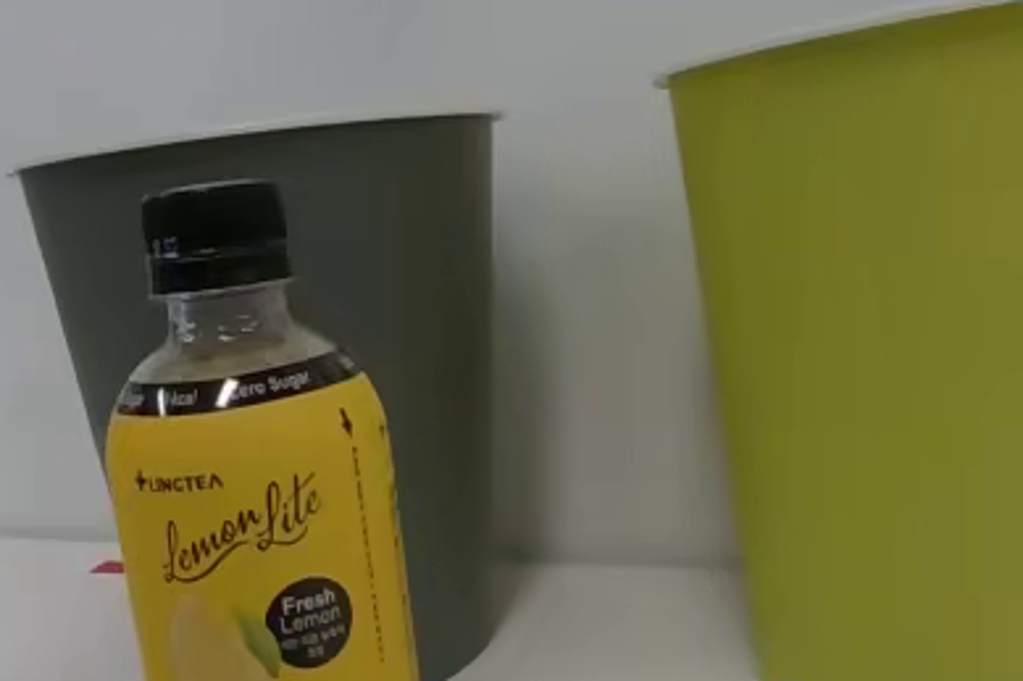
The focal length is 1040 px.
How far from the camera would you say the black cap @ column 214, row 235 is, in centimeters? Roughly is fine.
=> roughly 21 centimeters
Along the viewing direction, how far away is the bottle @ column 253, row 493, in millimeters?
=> roughly 205 millimeters
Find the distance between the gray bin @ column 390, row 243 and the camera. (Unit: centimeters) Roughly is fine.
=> roughly 38 centimeters
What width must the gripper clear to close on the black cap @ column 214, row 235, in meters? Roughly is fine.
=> roughly 0.02 meters
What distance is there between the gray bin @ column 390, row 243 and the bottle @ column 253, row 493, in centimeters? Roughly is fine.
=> roughly 19 centimeters
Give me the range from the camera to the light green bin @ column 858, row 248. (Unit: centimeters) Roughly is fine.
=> roughly 29 centimeters
